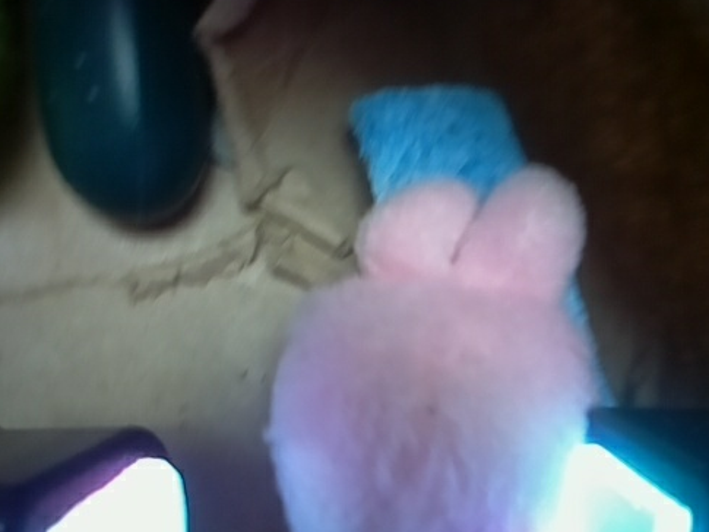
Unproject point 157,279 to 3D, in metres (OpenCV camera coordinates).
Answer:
(-0.037, 0.002, 0.088)

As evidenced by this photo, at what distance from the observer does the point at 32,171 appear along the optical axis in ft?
0.281

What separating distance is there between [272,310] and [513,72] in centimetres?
7.0

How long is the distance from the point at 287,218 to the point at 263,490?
2.05 inches

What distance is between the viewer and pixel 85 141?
0.073 metres

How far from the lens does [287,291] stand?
0.310 feet

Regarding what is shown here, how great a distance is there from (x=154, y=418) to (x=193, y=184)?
0.043 metres

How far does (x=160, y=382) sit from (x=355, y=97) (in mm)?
69

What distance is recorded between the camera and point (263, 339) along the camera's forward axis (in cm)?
9.2

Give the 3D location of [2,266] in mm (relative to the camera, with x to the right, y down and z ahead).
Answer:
(-63, 0, 82)

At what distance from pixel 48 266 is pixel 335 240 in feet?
0.175

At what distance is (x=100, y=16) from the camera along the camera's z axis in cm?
7.1

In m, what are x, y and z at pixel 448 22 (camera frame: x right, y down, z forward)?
(0.020, -0.052, 0.103)

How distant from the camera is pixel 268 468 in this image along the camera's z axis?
0.088 metres

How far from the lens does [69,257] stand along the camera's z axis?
0.280ft

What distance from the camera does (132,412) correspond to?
84 mm

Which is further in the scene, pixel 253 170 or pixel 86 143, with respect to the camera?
pixel 253 170

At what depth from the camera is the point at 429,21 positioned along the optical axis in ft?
0.343
